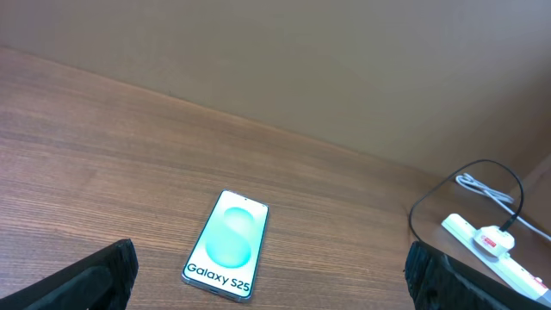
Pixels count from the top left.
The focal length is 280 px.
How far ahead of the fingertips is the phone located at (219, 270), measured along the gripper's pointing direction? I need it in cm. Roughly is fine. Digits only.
13
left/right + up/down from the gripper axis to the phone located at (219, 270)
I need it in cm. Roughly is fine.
left 6 / down 15
